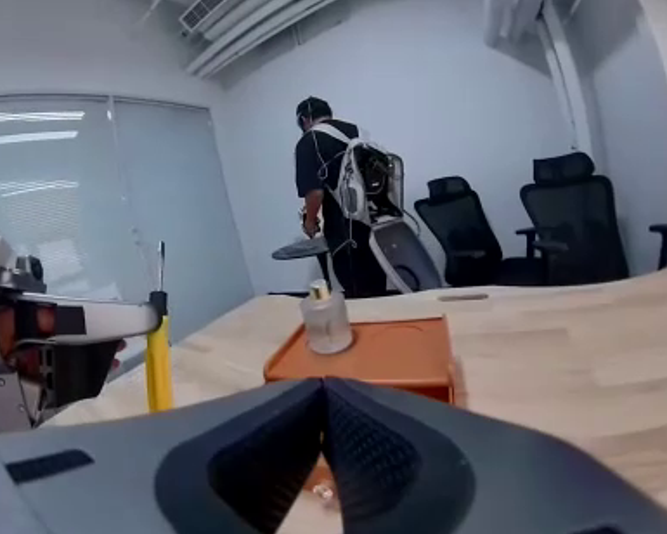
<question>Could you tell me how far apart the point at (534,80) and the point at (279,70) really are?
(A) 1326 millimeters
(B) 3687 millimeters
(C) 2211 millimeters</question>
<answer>C</answer>
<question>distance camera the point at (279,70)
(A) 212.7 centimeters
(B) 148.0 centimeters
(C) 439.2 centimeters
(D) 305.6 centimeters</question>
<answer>A</answer>
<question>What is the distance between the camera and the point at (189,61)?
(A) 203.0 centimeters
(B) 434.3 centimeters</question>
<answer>A</answer>
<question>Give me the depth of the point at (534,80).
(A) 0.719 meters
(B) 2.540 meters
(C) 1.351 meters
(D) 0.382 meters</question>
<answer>C</answer>
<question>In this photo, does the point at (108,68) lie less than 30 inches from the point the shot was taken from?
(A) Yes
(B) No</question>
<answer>B</answer>
